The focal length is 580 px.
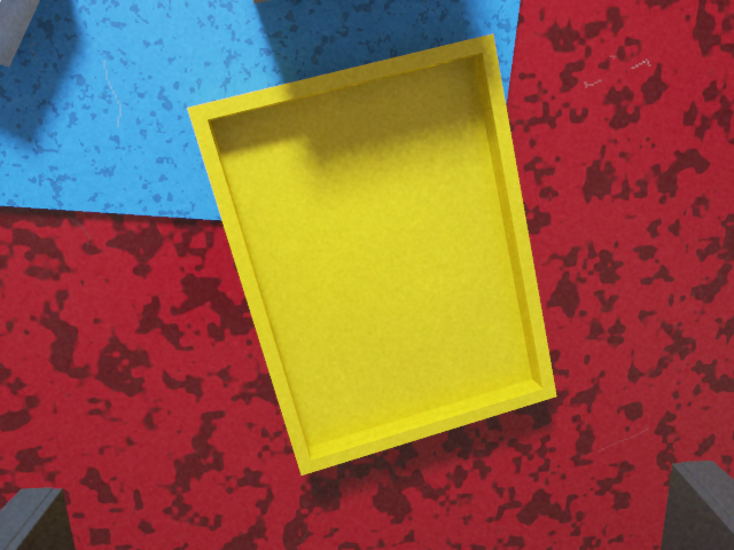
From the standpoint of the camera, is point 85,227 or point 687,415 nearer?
point 85,227

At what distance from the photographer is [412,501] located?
0.685ft

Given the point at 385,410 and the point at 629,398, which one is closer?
the point at 385,410

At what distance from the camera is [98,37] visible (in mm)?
159

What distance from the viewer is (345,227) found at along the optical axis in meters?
0.178

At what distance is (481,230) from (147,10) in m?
0.116

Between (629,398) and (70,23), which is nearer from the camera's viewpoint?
(70,23)

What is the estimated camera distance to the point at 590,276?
201 millimetres

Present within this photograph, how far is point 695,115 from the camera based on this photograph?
19.4 cm

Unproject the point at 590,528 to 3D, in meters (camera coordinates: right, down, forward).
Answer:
(0.087, 0.099, 0.224)

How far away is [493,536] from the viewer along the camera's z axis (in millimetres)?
218

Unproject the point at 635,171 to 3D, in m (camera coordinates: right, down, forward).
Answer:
(0.091, -0.035, 0.195)

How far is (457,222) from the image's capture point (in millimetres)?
183

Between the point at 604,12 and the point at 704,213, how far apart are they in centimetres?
7.8

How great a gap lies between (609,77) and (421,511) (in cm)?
16.3

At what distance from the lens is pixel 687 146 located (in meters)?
0.196

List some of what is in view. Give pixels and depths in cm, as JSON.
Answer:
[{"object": "tray", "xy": [382, 248], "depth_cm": 18.1}]

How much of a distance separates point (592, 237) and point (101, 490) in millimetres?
185
